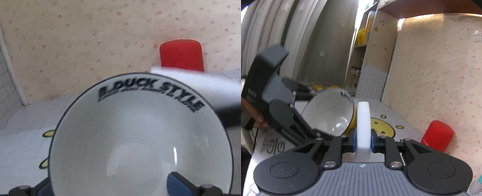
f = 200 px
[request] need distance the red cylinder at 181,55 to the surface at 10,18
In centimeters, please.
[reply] 34.6 cm.
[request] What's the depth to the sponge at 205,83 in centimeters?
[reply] 13.6 cm.
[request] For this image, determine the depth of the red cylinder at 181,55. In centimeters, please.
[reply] 32.1 cm.
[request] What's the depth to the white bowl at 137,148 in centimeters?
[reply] 14.6 cm.
